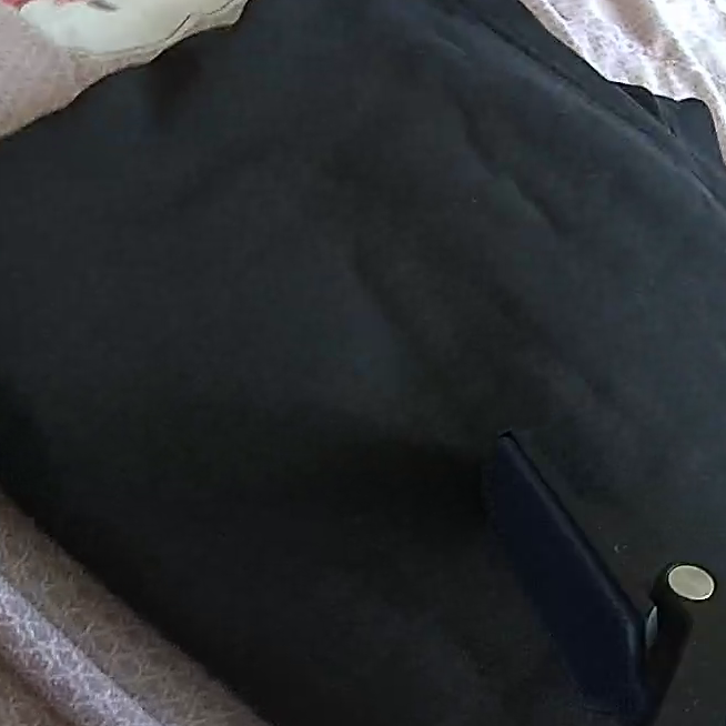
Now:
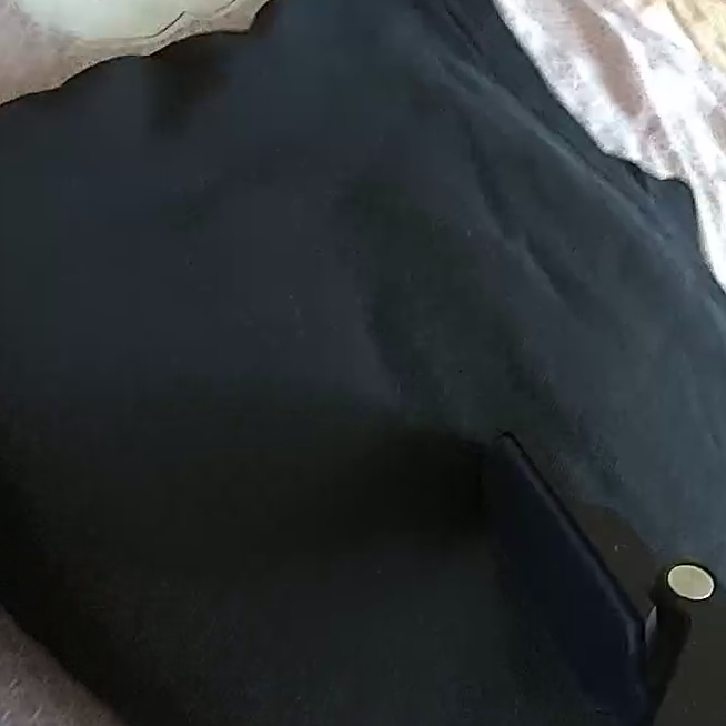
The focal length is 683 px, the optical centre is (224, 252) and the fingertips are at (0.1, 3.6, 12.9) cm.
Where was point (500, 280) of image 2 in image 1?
[483, 215]
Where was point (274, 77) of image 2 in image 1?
[259, 62]
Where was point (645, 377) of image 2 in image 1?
[643, 292]
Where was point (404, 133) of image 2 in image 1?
[384, 95]
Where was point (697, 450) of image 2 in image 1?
[707, 359]
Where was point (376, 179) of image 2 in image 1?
[356, 143]
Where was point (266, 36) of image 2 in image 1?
[252, 24]
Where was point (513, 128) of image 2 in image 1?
[497, 73]
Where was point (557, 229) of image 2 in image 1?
[546, 163]
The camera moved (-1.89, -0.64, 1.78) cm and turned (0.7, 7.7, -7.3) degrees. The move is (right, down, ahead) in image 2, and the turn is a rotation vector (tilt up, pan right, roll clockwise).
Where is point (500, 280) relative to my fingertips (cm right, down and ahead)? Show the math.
Same point in image 1: (483, 215)
Lens distortion: significant, but it mostly cancels in the depth
Without the rotation = (483, 215) rotated by (-0.7, -7.7, 7.3) degrees = (385, 251)
Shift in x = 385 − 500 = -115 px
Pixels from centre = 385 − 224 = 161 px
Depth = (focal length × move right − pixels from centre × move ahead) ÷ shift = (683 × (-1.89) − 161 × 1.78) ÷ (-115) = (-1290.87 − 286.58) ÷ (-115) = -1577.45 ÷ (-115) = 13.7 cm
Right of the camera ≈ 5.9 cm
Down from the camera ≈ 0.6 cm
From the fingertips = (right, down, depth) − fingertips = (5.9, 0.6, 13.7) − (0.1, 3.6, 12.9) = (5.8, -3.0, 0.8) cm
Would closing now pinch that exact spot? no
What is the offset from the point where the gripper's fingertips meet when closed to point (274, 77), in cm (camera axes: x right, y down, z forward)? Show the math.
Same point in image 1: (259, 62)
Lens distortion: small
Without the rotation = (259, 62) rotated by (-0.7, -7.7, 7.3) degrees = (191, 71)
Shift in x = 191 − 274 = -83 px
Pixels from centre = 191 − 224 = -33 px
Depth = (focal length × move right − pixels from centre × move ahead) ÷ shift = (683 × (-1.89) − (-33) × 1.78) ÷ (-83) = (-1290.87 − (-58.74)) ÷ (-83) = -1232.13 ÷ (-83) = 14.8 cm
Right of the camera = (x − centre x) × depth ÷ focal length = (274 − 224) × 14.8 ÷ 683 = 1.1 cm
Down from the camera = (y − centre y) × depth ÷ focal length = (77 − 252) × 14.8 ÷ 683 = -3.8 cm
From the fingertips = (right, down, depth) − fingertips = (1.1, -3.8, 14.8) − (0.1, 3.6, 12.9) = (1.0, -7.4, 1.9) cm
Would closing now pinch that exact spot? no
